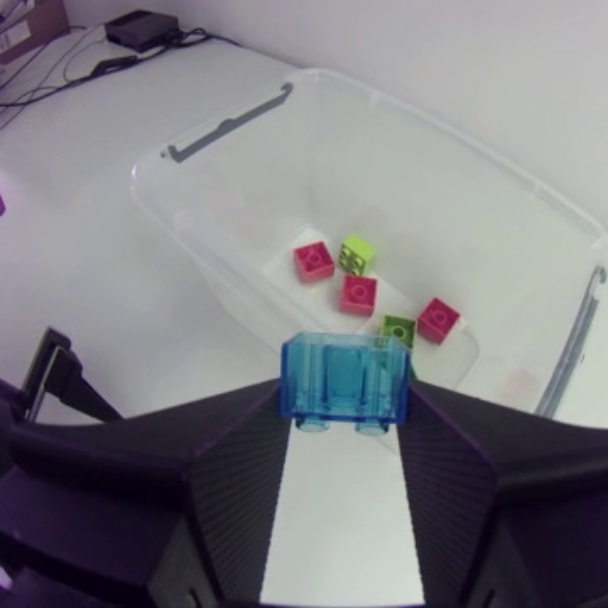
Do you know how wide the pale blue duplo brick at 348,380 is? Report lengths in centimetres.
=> It's about 2 cm across.
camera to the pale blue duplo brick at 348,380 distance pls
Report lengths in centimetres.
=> 9 cm, roughly.
